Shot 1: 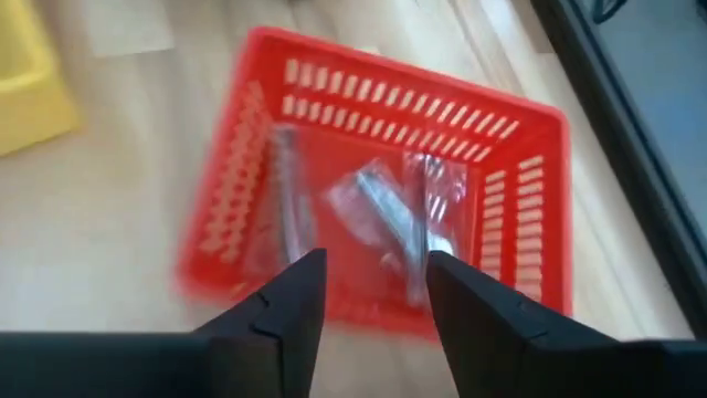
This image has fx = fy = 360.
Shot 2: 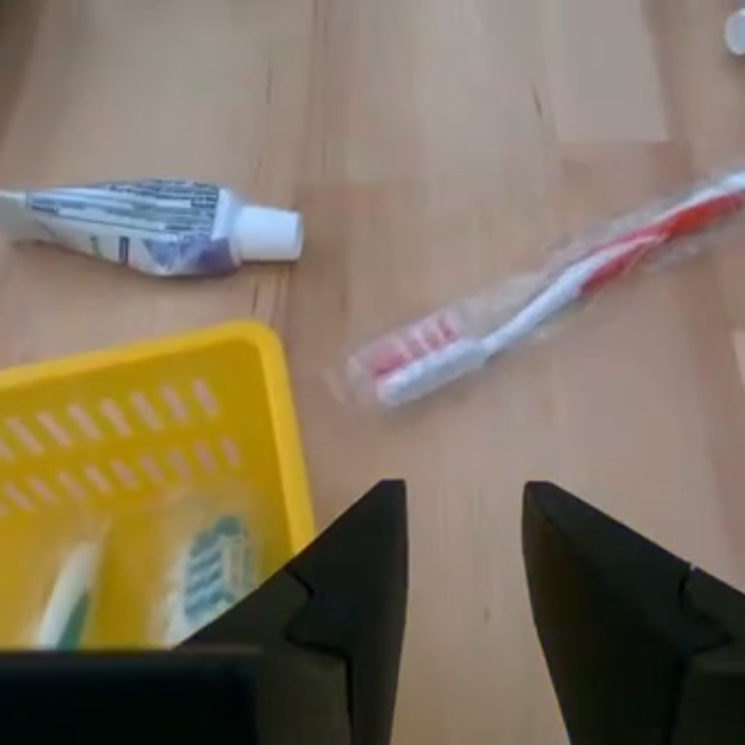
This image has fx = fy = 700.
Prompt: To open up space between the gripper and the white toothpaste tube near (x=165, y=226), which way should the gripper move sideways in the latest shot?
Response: Right.

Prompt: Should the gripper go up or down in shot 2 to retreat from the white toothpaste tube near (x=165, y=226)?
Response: Down.

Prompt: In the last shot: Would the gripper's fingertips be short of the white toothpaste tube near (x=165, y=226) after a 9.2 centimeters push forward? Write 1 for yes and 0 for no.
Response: 1

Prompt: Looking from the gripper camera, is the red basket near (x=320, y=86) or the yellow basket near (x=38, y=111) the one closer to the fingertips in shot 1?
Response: The red basket.

